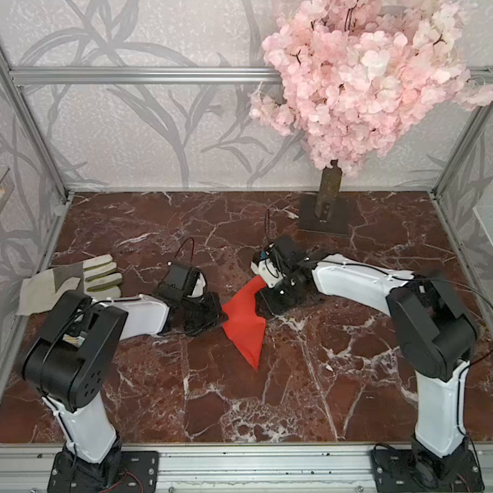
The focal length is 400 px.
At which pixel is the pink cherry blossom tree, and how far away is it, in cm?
(360, 72), 61.0 cm
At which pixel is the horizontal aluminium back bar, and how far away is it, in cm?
(23, 76), 95.4 cm
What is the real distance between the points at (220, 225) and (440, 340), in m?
0.714
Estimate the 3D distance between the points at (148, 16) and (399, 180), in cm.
87.8
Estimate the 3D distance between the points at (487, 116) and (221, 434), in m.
1.013
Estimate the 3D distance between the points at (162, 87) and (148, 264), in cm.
46.2
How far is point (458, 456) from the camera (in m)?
0.647
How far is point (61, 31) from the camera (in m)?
0.900
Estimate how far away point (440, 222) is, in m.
1.168
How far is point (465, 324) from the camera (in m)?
0.540
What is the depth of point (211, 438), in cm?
79.0
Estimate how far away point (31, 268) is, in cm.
110.7
